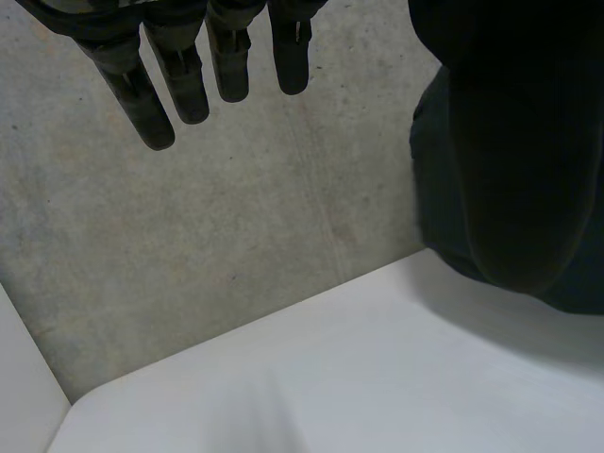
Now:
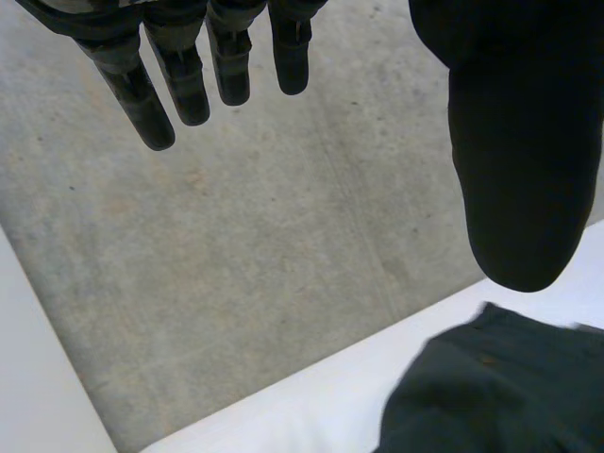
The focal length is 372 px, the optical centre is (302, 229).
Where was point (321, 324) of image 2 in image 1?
[270, 281]
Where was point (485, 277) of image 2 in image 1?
[425, 248]
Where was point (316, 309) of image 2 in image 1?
[266, 267]
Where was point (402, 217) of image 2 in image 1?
[355, 186]
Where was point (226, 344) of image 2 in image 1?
[176, 296]
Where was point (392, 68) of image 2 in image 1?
[359, 35]
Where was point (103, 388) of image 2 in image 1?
[49, 333]
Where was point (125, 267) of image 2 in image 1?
[75, 215]
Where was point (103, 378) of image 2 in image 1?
[49, 324]
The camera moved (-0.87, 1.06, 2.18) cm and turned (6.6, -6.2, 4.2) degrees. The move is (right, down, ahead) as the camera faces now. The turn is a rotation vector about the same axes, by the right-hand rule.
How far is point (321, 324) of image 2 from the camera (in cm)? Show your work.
In image 1: (270, 281)
Lens distortion: small
Corrected for the turn = (270, 281) rotated by (-6.6, 6.2, -4.2) degrees = (316, 326)
Disparity in x = 316 - 321 = -5 px, too small to triangulate
Depth ≈ 70.8 cm
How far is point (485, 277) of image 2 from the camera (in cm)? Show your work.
In image 1: (425, 248)
Lens distortion: small
Corrected for the turn = (425, 248) rotated by (-6.6, 6.2, -4.2) degrees = (476, 282)
Disparity in x = 476 - 485 = -9 px, too small to triangulate
Depth ≈ 76.1 cm
